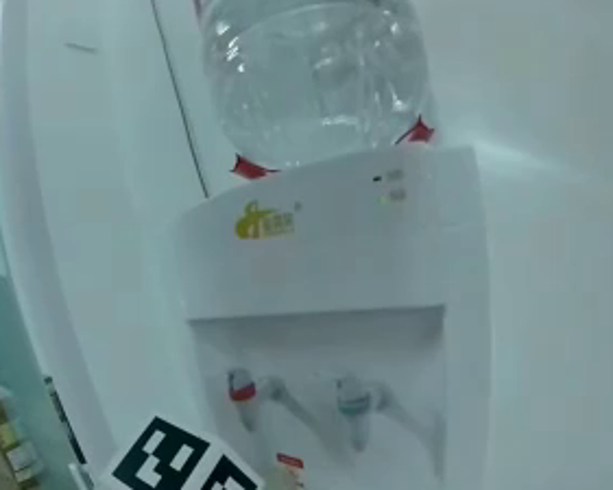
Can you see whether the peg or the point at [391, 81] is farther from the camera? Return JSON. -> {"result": null}
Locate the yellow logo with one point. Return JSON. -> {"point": [267, 221]}
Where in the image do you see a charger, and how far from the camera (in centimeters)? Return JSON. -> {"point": null, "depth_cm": null}
